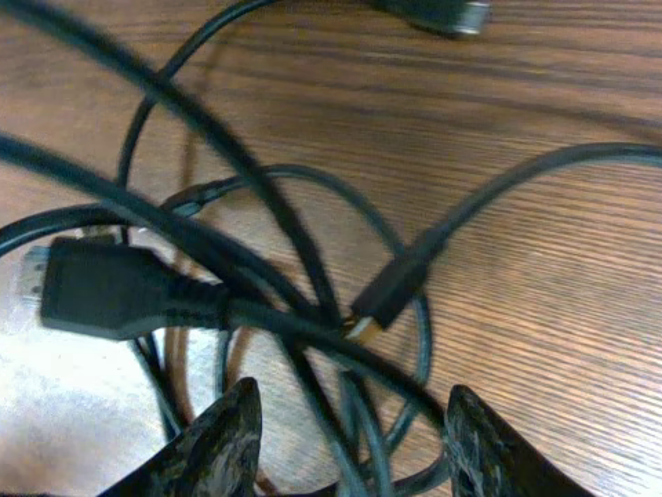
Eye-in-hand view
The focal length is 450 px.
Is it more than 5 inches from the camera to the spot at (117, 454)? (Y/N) Y
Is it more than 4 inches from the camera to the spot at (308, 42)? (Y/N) Y
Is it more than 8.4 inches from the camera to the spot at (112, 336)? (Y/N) N
